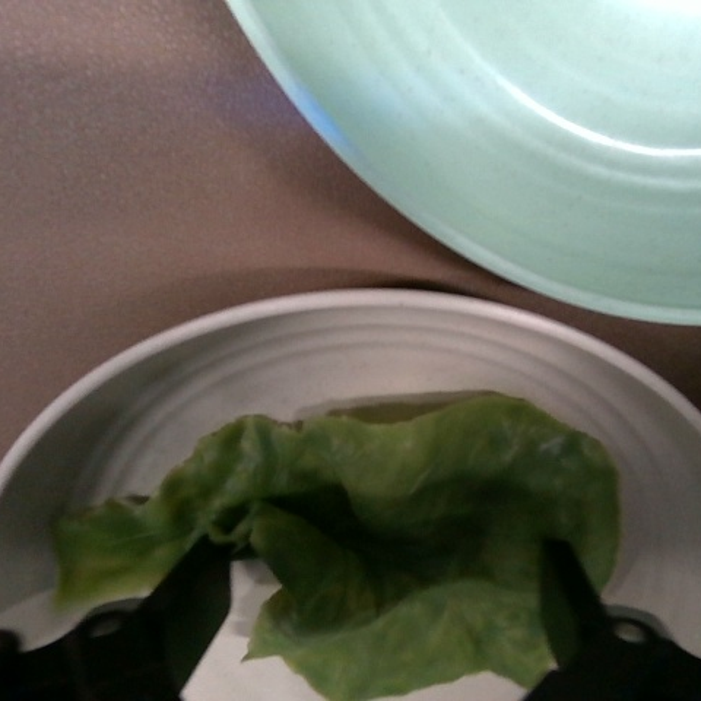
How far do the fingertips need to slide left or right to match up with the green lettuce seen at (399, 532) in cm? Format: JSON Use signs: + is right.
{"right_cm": 0.5}
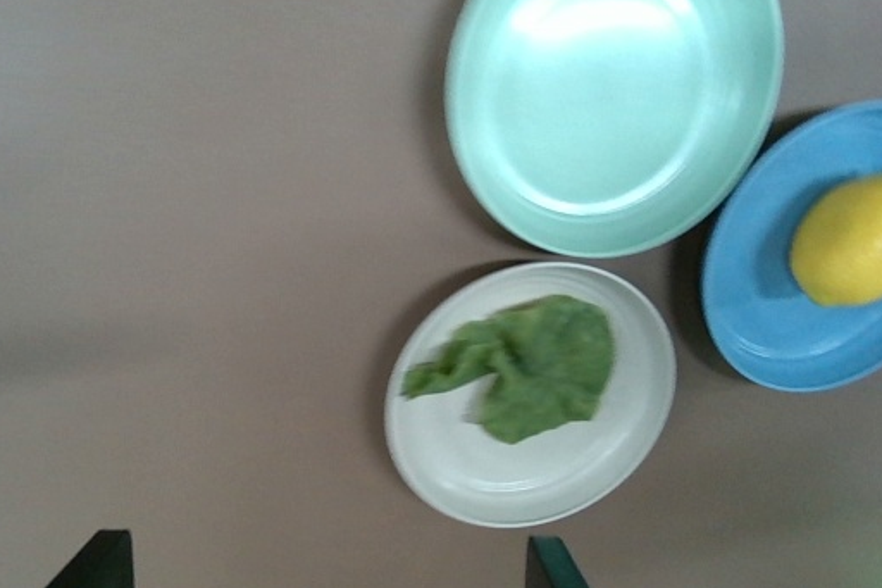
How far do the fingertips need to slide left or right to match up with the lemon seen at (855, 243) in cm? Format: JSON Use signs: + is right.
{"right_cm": 30.6}
